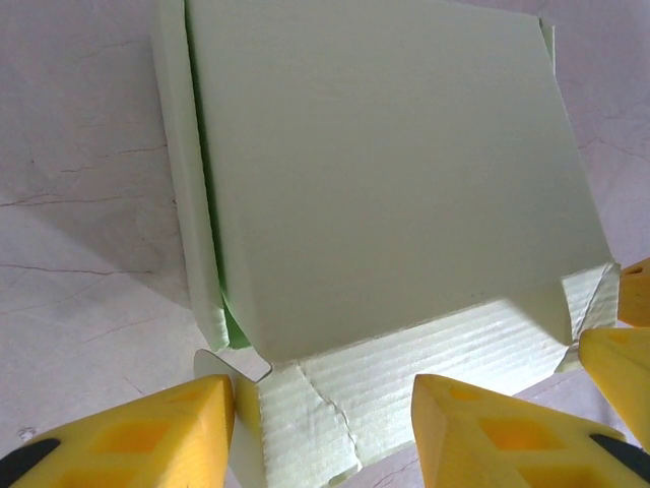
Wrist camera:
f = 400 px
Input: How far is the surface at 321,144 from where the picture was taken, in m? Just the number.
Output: 0.100
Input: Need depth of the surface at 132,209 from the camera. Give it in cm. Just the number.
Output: 13.6
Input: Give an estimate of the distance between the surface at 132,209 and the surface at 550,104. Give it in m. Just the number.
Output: 0.153
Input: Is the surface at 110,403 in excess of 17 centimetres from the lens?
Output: no
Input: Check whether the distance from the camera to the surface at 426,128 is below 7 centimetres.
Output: no
